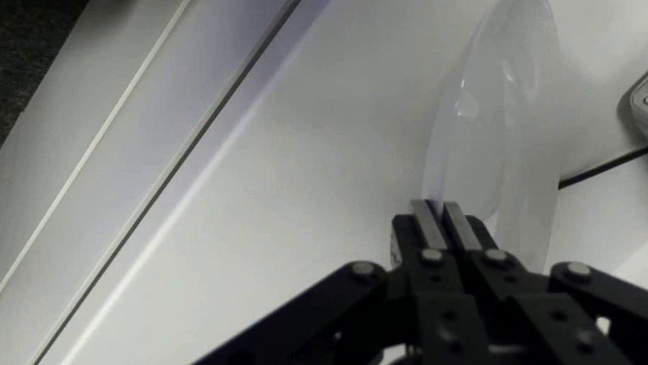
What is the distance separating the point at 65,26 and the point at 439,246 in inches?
45.62

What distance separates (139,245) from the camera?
343 millimetres

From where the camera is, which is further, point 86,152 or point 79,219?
point 86,152

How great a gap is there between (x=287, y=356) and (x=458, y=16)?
0.275 m

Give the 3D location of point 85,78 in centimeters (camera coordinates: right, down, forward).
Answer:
(-33.7, -14.7, 69.7)

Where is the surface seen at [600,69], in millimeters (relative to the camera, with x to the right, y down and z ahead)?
(226, -92, 389)

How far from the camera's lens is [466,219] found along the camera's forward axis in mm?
158

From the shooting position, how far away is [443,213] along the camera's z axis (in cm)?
16.2

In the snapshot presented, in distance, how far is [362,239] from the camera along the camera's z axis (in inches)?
15.92

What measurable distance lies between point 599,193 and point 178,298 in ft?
1.403

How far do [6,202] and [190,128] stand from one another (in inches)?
23.24

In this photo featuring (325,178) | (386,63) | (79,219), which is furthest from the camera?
(79,219)

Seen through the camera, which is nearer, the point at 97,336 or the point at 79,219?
the point at 97,336

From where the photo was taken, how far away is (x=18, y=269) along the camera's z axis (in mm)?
590

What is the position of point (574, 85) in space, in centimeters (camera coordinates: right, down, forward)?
(20.4, -7.9, 38.9)

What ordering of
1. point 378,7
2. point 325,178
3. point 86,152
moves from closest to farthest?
point 378,7 → point 325,178 → point 86,152

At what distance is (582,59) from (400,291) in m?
0.338

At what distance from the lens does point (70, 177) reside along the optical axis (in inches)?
22.17

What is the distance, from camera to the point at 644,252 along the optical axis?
2.045 ft

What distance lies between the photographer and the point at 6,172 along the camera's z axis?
88.5cm

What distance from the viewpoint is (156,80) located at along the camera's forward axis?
473 mm

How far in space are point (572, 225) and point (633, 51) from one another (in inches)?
8.11

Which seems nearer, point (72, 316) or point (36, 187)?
point (72, 316)
